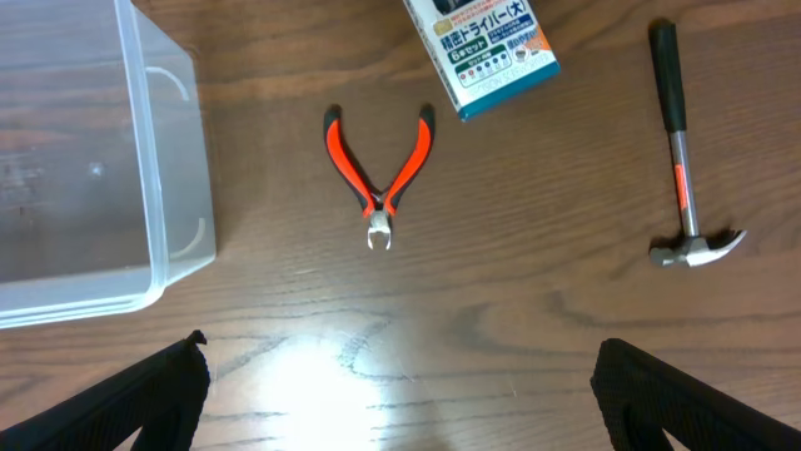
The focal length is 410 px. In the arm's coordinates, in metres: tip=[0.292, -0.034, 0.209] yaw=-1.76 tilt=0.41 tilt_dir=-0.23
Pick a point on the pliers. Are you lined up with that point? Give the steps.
Pliers: pixel (379, 222)
Going straight down, the gripper lands at: (393, 264)
Gap right in the image ~ -0.011 m
Gap up in the image ~ 0.032 m
Image right, in the arm's axes = (cos(yaw), sin(yaw)) = (cos(-1.76), sin(-1.76)) = (-0.188, -0.982)
Image up, in the arm's axes = (-sin(yaw), cos(yaw)) = (0.982, -0.188)
Move = gap right * image right + gap up * image up = -0.011 * (-0.188, -0.982) + 0.032 * (0.982, -0.188) = (0.033, 0.005) m
New position = tip + move = (0.292, -0.034) + (0.033, 0.005) = (0.325, -0.029) m
Length of the move = sqrt(0.033**2 + 0.005**2) = 0.033 m
Lined up (within 0.02 m)? 0.033 >= 0.02, so no
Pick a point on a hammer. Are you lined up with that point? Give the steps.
Hammer: pixel (682, 163)
Going straight down, the gripper lands at: (393, 264)
Gap right in the image ~ 0.218 m
Gap up in the image ~ 0.077 m
Image right, in the arm's axes = (cos(yaw), sin(yaw)) = (cos(-1.76), sin(-1.76)) = (-0.188, -0.982)
Image up, in the arm's axes = (-sin(yaw), cos(yaw)) = (0.982, -0.188)
Move = gap right * image right + gap up * image up = 0.218 * (-0.188, -0.982) + 0.077 * (0.982, -0.188) = (0.035, -0.229) m
New position = tip + move = (0.292, -0.034) + (0.035, -0.229) = (0.327, -0.263) m
Length of the move = sqrt(0.035**2 + (-0.229)**2) = 0.232 m
Lined up (within 0.02 m)? 0.232 >= 0.02, so no
